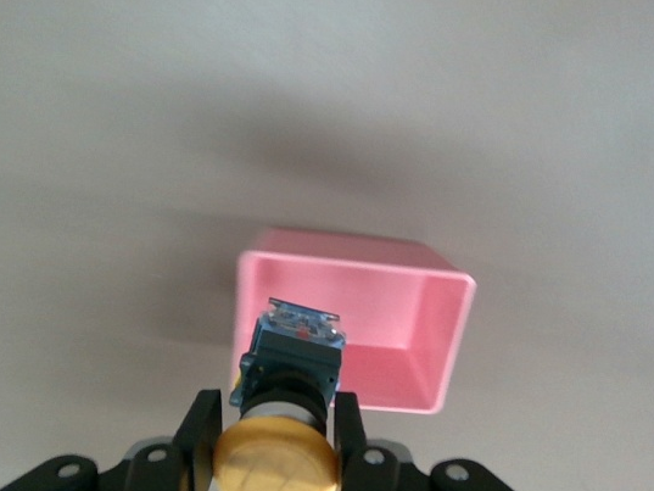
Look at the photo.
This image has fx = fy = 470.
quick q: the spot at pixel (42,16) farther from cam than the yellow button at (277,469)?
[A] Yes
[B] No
[A]
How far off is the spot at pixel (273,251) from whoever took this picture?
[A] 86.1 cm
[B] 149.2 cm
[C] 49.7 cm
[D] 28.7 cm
[D]
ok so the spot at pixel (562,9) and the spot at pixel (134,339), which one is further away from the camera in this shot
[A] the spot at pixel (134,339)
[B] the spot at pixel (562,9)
[A]
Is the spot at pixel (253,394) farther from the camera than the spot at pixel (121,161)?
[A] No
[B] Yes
[A]
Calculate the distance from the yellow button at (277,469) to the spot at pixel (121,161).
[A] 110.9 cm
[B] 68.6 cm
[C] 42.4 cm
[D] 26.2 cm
[D]
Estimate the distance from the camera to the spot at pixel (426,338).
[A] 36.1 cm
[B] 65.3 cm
[A]
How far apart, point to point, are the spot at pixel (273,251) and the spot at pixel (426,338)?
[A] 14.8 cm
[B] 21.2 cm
[A]
